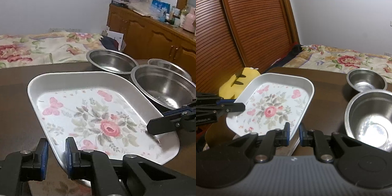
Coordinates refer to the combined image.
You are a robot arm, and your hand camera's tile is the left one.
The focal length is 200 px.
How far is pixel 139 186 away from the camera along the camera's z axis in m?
0.07

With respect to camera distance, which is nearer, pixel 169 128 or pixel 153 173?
pixel 153 173

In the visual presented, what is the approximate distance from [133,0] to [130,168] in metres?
2.29

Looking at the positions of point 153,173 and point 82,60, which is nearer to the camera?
point 153,173

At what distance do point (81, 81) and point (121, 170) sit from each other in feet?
0.52

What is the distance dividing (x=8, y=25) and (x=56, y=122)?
2061 mm

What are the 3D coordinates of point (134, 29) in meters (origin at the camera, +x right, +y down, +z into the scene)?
(0.408, -0.708, 1.965)

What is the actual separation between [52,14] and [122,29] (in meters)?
0.81

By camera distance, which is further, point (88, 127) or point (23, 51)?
point (23, 51)

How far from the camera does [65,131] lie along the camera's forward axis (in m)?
0.19

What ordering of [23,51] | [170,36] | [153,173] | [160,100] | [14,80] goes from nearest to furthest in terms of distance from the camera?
[153,173] → [14,80] → [160,100] → [23,51] → [170,36]

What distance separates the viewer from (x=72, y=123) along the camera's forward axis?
198 mm

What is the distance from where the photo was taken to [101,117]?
220mm

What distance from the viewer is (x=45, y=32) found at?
211.3cm

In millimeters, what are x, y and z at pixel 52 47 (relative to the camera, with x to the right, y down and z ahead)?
(-302, -341, 1267)

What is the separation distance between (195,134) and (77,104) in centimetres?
27.2

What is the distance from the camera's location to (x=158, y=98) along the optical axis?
1.414 feet

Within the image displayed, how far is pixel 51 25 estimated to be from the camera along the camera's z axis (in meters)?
2.10

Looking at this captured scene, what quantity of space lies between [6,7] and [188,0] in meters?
1.95

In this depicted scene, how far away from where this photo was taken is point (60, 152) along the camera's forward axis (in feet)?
0.52

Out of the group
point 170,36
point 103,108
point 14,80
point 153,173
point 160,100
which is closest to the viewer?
point 153,173

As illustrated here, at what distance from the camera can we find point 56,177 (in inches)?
8.86

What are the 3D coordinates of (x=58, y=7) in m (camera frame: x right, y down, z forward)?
(-0.412, -1.018, 2.019)
